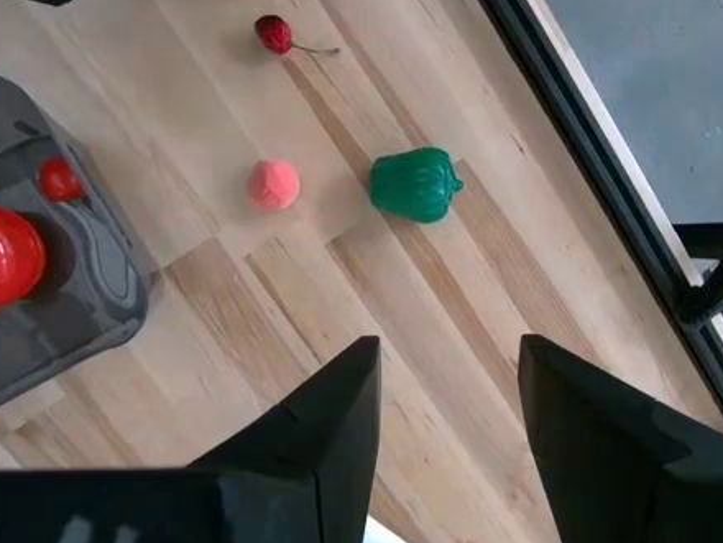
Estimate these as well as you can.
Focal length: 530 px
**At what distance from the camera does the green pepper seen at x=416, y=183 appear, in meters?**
0.324 meters from the camera.

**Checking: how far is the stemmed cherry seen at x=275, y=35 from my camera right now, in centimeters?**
Maybe 33.1 centimeters.

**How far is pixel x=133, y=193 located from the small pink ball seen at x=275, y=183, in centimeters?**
Somewhere around 8.8 centimeters.

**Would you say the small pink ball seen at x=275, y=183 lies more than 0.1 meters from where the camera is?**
Yes

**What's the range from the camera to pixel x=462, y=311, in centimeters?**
The depth is 37.1 centimeters.

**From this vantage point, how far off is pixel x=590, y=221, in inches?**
Somewhere near 15.0 inches.

